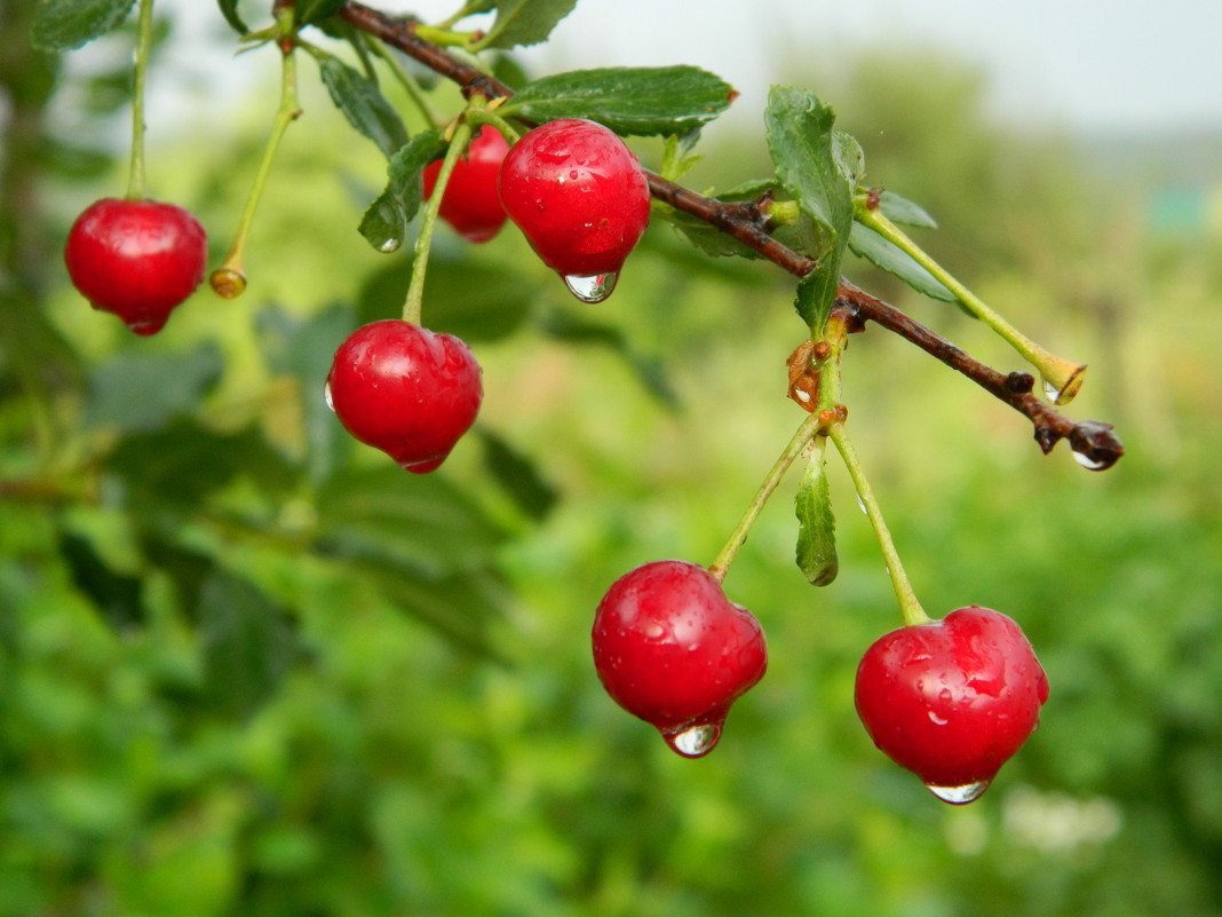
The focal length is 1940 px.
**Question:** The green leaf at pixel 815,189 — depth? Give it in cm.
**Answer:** I'd estimate 18.3 cm.

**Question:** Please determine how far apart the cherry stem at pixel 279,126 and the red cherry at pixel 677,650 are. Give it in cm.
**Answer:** ~7.5 cm

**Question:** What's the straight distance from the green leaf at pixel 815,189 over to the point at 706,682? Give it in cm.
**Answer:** Estimated: 4.9 cm.

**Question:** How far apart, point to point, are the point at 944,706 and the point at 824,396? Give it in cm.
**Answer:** 3.3 cm

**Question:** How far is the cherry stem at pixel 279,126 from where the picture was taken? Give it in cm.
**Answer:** Around 21.4 cm.

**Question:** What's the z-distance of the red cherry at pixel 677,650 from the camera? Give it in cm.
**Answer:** 18.9 cm from the camera.

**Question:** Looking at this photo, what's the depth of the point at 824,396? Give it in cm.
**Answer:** It's 18.6 cm away.

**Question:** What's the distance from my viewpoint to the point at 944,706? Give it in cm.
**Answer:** It's about 18.9 cm away.

